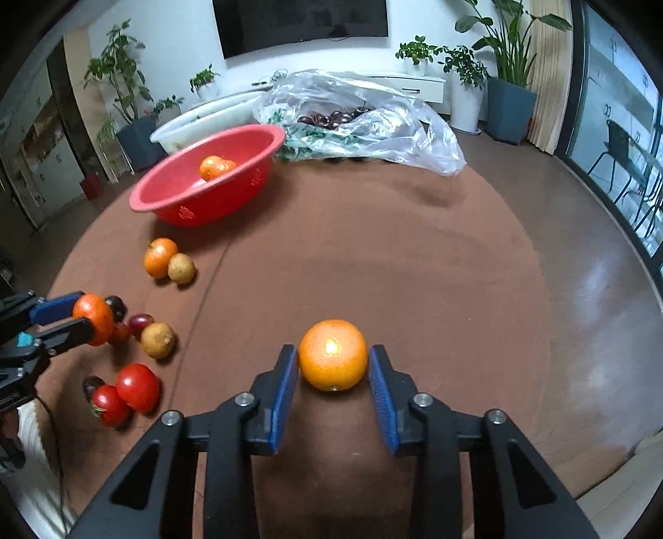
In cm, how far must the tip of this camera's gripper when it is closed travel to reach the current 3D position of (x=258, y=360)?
5.3

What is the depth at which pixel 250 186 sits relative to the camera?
23.0 cm

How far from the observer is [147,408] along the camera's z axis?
12.0 cm

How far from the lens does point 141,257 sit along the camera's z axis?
0.760 ft

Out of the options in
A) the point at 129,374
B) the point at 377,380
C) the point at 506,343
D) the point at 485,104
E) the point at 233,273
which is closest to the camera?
the point at 377,380

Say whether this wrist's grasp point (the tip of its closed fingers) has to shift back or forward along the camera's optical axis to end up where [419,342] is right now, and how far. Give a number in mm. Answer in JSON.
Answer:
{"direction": "forward", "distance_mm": 20}

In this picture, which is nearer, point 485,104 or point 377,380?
point 377,380

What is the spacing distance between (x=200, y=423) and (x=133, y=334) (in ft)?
0.503

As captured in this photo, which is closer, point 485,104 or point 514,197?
point 514,197

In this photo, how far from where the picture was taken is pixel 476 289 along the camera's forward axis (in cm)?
16.8

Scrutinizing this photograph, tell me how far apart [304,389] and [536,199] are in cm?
155.0

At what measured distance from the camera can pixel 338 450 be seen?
11.5cm

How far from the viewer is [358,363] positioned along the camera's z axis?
0.115 m

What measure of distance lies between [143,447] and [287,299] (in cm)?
13.8

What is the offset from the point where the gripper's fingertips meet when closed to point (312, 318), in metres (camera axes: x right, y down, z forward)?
(-0.014, -0.017, 0.038)

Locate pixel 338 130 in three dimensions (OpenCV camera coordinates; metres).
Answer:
(0.007, -0.191, 0.266)

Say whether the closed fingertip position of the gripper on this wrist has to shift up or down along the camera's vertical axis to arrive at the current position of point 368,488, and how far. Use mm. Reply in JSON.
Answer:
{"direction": "down", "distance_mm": 66}

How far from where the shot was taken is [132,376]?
0.387 ft

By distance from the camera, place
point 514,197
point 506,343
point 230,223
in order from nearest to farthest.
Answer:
point 506,343 → point 230,223 → point 514,197

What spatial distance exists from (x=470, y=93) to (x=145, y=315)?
7.219 ft

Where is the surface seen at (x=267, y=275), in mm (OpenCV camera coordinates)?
(-50, -10, 193)

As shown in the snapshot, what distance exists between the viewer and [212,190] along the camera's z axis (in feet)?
0.644

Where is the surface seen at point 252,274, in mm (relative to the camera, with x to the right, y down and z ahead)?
(-64, -11, 196)

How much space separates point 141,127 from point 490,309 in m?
2.848

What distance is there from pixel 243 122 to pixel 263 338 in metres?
0.380

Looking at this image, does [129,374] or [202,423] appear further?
[129,374]

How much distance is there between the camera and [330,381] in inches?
4.46
